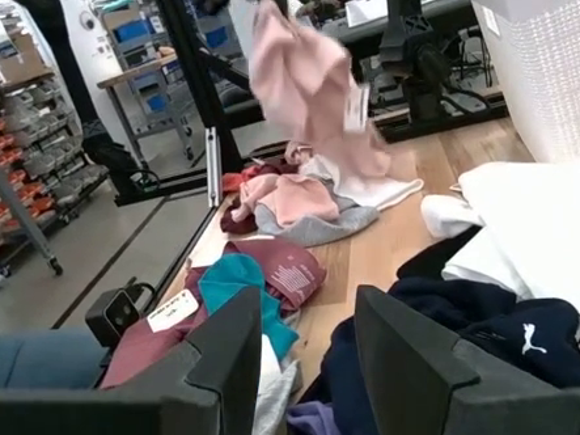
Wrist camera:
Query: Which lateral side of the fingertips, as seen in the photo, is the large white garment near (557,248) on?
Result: right
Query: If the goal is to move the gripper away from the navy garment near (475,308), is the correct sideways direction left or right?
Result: left
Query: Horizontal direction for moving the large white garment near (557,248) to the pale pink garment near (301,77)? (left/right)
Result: left
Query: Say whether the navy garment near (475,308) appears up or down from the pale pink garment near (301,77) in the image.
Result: down
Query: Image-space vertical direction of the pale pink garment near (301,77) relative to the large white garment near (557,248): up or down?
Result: up
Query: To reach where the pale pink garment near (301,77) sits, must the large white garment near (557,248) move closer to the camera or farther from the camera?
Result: farther
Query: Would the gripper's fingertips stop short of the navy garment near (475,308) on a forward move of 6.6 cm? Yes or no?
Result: yes
